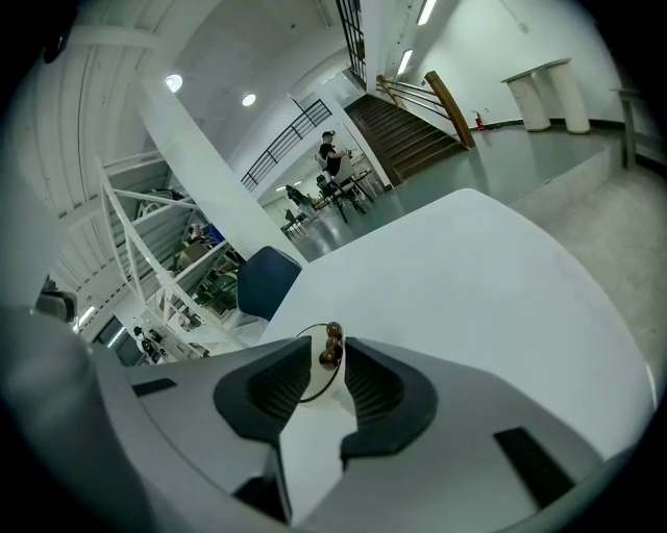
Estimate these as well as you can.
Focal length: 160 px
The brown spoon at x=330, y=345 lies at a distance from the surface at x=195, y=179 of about 4ft.
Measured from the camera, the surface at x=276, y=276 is 3ft away.
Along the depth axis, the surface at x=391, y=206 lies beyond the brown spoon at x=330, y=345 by 5ft.
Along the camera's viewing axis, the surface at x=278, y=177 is 19ft out.
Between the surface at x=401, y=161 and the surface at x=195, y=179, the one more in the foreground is the surface at x=195, y=179.
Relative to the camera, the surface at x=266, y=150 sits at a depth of 18ft.
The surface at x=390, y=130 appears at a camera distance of 9ft.
